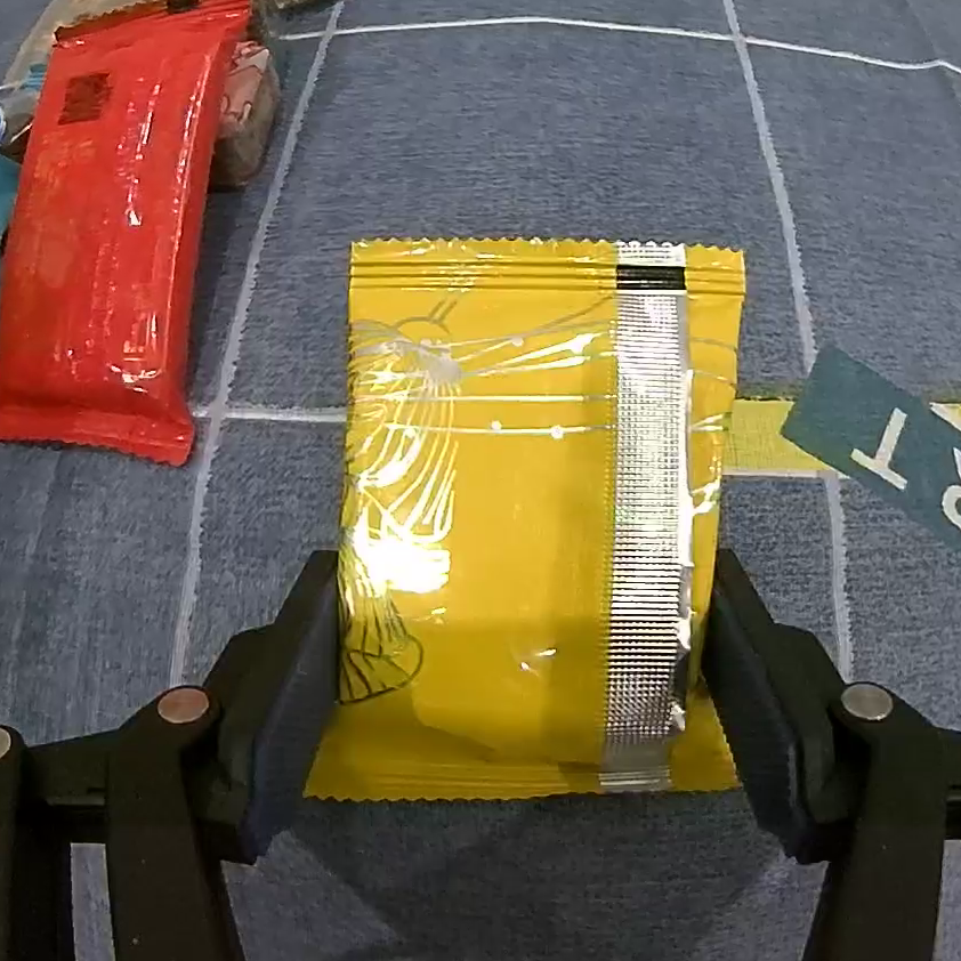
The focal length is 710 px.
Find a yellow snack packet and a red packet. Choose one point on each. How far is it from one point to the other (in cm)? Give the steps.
Yellow snack packet: pixel (536, 418), depth ≈ 11.4 cm
Red packet: pixel (99, 258), depth ≈ 13.2 cm
Offset in the image plane ≈ 9.9 cm
Depth offset = 13.2 - 11.4 = 1.8 cm
Straight-line distance = √(offset in the image plane² + depth offset²) = √(9.9² + 1.8²) = 10.1 cm
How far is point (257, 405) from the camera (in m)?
0.140
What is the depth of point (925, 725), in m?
0.068
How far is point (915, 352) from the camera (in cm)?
14.3
